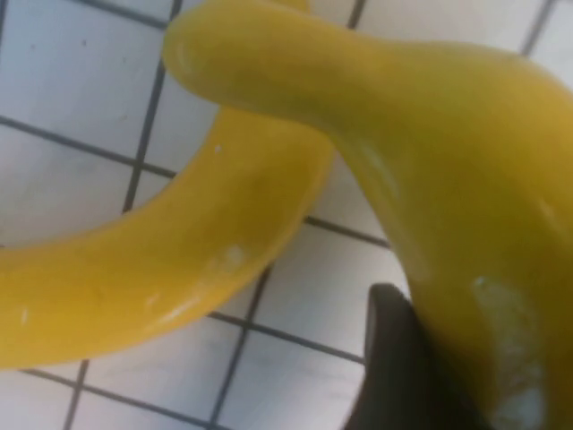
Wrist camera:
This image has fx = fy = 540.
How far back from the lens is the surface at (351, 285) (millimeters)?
around 184 mm
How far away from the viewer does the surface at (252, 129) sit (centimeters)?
around 15 cm
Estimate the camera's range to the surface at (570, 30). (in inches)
around 6 in
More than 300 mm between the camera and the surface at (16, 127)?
no
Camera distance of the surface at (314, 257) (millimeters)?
around 183 mm
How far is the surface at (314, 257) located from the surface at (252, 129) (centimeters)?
around 5 cm
